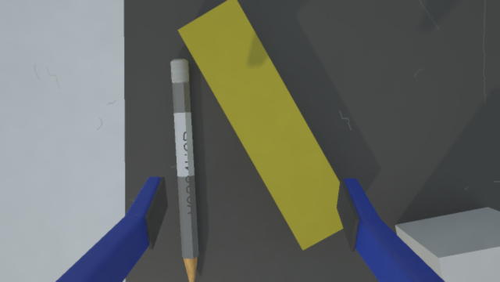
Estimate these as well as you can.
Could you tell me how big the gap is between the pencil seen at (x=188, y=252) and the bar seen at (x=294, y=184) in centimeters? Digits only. 0.5
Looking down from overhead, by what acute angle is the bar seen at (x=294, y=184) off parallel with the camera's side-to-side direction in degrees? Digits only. 60
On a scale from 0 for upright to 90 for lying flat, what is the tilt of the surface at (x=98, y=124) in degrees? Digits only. 90
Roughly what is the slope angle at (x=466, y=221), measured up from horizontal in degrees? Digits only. 90
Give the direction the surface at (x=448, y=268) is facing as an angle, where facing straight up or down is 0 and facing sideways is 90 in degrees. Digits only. 0
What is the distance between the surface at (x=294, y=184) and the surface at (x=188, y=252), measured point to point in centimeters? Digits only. 7.1
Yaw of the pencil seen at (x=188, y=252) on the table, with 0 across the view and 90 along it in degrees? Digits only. 87
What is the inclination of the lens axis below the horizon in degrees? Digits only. 87
